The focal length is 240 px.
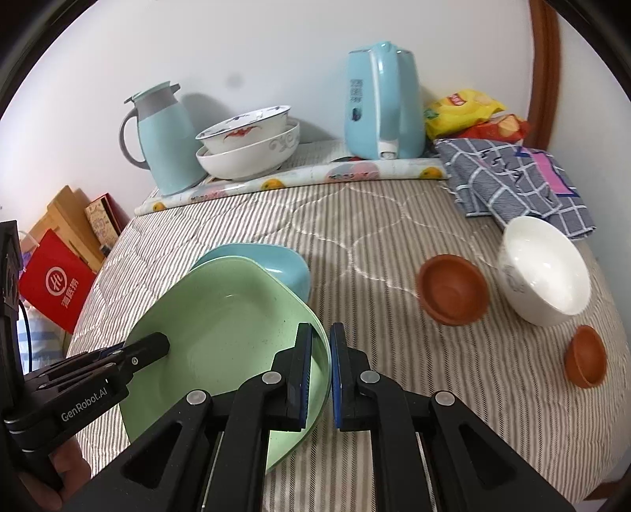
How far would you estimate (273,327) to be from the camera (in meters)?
0.150

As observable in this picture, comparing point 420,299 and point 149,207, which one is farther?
point 149,207

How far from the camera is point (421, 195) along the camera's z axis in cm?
31.8

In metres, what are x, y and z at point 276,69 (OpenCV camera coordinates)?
(-0.089, -0.397, 0.356)

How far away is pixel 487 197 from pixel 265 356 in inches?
11.45

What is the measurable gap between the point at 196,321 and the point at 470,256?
11.12 inches

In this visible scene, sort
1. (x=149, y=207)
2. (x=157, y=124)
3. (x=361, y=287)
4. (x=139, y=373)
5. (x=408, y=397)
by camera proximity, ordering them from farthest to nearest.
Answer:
(x=149, y=207) → (x=157, y=124) → (x=361, y=287) → (x=139, y=373) → (x=408, y=397)

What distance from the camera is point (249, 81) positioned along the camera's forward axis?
372 millimetres

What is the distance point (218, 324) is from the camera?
0.534 feet

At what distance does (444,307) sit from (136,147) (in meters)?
0.750

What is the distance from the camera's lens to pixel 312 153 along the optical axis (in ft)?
1.440

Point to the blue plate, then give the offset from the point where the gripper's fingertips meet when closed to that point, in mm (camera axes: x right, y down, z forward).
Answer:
(276, 264), offset (-45, -40, 106)

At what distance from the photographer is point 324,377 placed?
11.0 centimetres

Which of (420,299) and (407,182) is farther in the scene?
(407,182)

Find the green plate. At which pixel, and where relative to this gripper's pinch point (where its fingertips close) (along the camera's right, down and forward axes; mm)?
(221, 327), offset (-73, 6, 32)

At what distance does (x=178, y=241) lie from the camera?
0.329m

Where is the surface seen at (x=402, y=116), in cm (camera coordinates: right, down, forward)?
(12.3, -23.1, 30.2)

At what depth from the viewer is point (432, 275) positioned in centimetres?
20.8

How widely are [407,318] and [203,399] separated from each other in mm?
189
